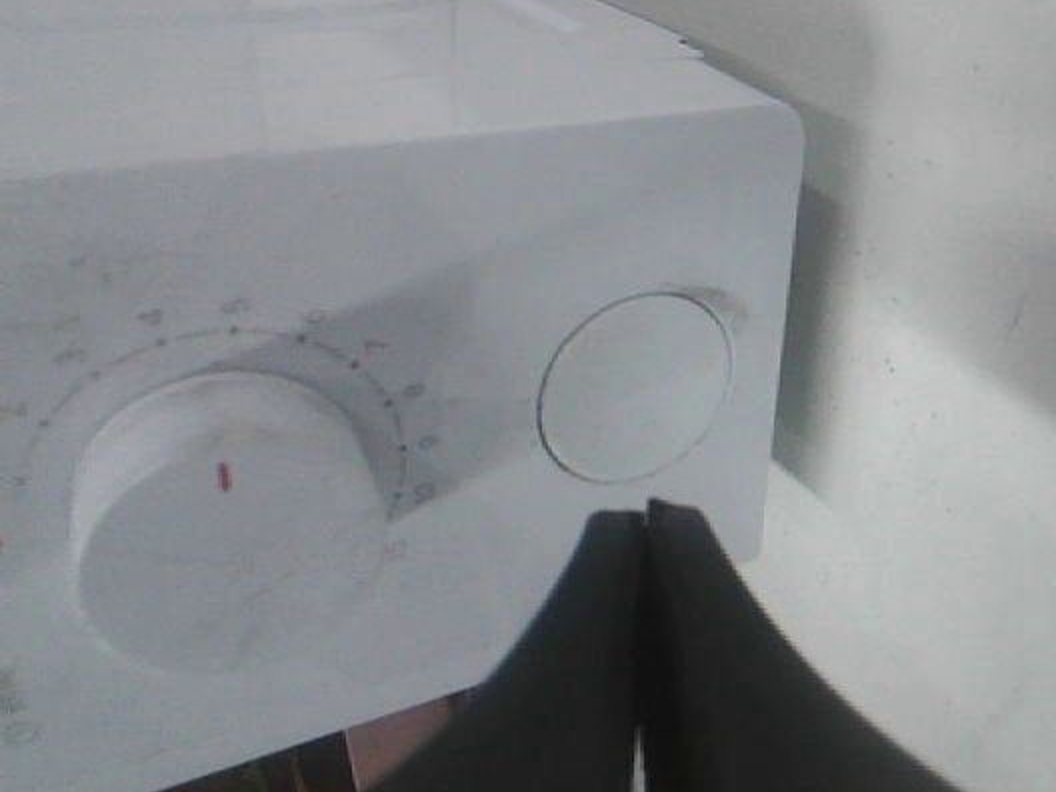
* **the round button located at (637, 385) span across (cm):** 3.7
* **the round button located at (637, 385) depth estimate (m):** 0.169
